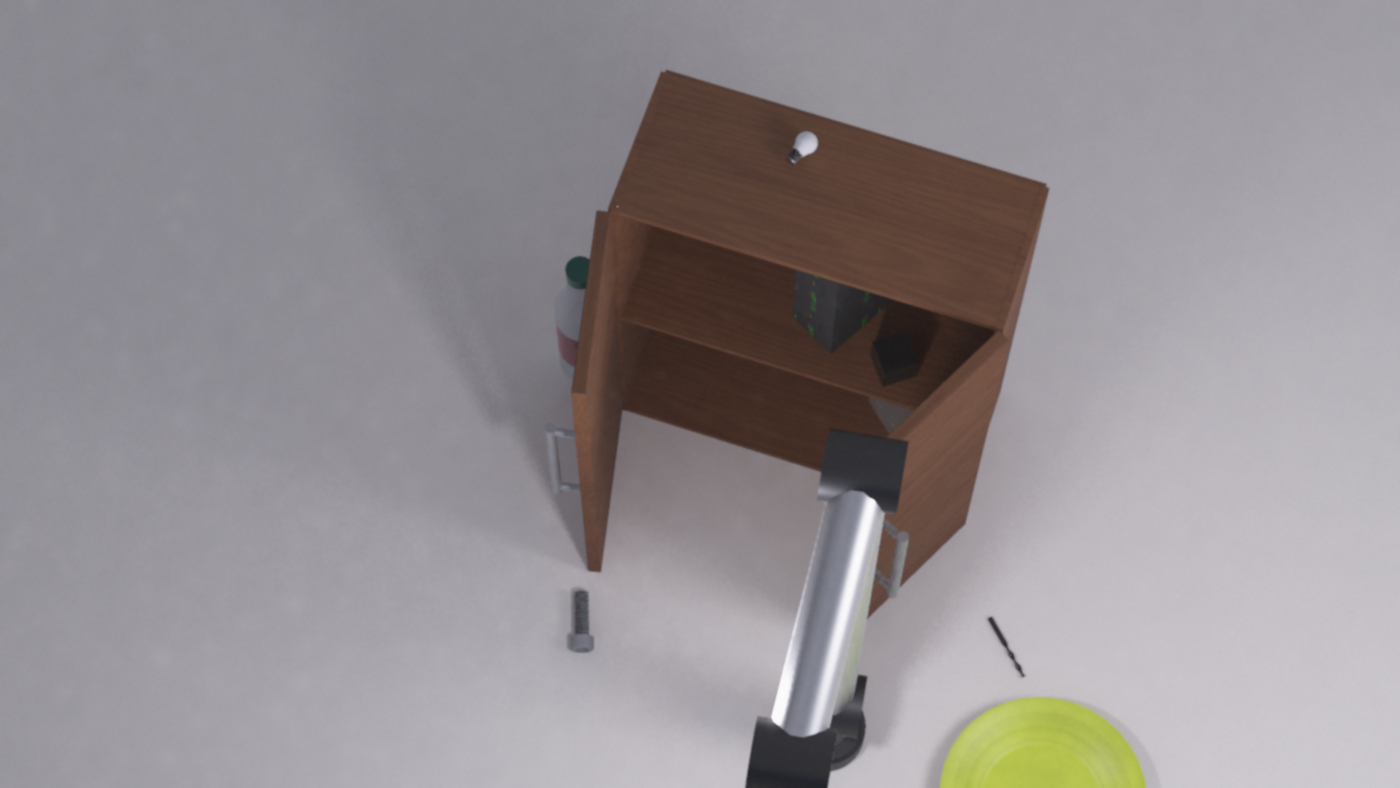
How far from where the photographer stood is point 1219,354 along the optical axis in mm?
3361

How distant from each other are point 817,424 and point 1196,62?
2.049 feet

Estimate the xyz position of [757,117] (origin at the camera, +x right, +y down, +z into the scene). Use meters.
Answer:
(0.054, -0.261, 2.913)

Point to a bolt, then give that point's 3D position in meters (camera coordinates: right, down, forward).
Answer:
(581,624), at (-0.124, 0.241, 3.222)

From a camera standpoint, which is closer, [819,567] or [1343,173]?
[819,567]

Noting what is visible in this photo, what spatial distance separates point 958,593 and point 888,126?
0.557 meters

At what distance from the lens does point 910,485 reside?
2942mm

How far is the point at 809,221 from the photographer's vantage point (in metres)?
2.872

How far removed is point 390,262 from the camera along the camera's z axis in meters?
3.401

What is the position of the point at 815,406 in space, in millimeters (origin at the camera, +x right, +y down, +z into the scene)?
(125, 14, 3328)

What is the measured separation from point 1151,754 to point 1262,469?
34.4 cm

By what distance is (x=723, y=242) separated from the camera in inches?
112.72

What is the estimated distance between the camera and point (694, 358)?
10.990ft

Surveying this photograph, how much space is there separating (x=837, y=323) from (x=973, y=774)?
50.6 cm

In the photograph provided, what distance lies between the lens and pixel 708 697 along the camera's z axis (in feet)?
10.536

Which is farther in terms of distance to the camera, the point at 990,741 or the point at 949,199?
the point at 990,741

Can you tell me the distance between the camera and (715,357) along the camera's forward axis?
3.350 metres

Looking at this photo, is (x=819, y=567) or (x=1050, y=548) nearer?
(x=819, y=567)
